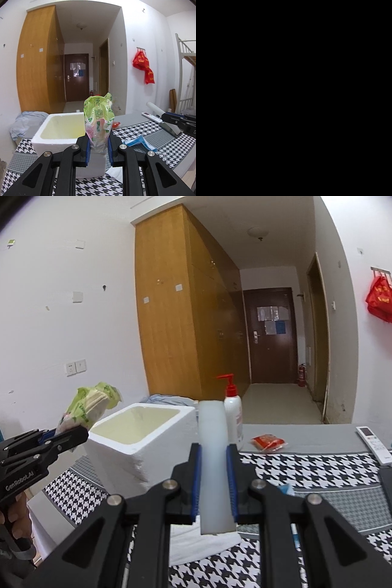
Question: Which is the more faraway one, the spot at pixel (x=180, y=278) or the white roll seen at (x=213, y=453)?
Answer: The spot at pixel (x=180, y=278)

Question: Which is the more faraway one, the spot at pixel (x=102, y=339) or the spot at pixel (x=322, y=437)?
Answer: The spot at pixel (x=102, y=339)

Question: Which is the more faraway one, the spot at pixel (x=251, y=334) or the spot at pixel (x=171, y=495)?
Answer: The spot at pixel (x=251, y=334)

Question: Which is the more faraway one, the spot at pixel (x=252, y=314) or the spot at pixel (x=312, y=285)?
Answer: The spot at pixel (x=252, y=314)

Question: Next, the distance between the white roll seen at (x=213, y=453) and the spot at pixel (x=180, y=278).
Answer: Around 5.4 feet

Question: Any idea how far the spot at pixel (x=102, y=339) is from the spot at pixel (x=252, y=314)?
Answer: Around 10.3 feet

